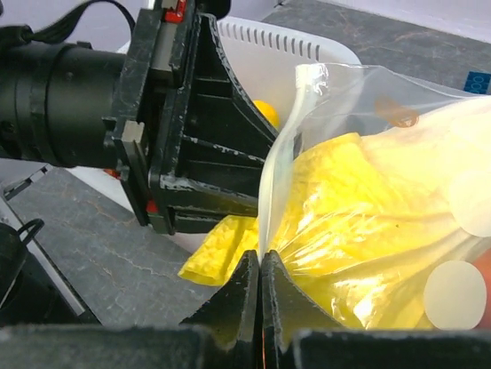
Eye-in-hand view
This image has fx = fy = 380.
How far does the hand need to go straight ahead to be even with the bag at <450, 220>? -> About 18 mm.
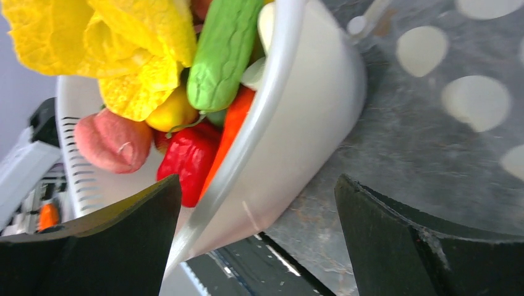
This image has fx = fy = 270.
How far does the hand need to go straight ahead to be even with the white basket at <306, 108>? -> About 42 mm.
